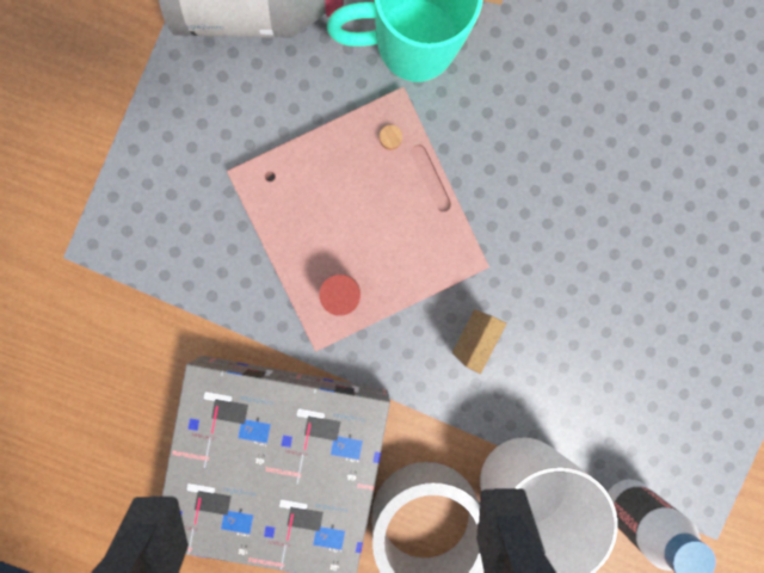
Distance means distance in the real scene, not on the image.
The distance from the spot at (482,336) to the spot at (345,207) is 15.2 centimetres.
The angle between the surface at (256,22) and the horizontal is 64 degrees.
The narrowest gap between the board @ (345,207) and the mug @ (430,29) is 0.9 centimetres.
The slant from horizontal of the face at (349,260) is 0 degrees.
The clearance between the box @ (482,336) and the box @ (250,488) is 6.3 centimetres.
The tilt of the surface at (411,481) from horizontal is 89 degrees.
